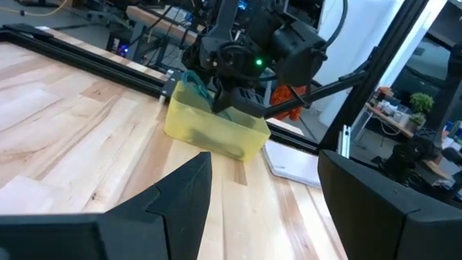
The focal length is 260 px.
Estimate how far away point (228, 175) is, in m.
0.41
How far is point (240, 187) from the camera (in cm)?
39.7
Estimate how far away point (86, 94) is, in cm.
44.4
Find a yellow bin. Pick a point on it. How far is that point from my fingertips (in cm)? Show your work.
Where the fingertips would meet: pixel (265, 162), depth ≈ 11.0 cm
Yellow bin: pixel (234, 138), depth ≈ 45.5 cm
Ahead = object depth - fingertip depth = 45.5 - 11.0 = 34.5 cm
Right of the fingertips ≈ -2.2 cm
Down from the fingertips ≈ 1.8 cm
Straight-line distance = sqrt(ahead^2 + right^2 + down^2) = sqrt(34.5^2 + (-2.2)^2 + 1.8^2) = 34.6 cm
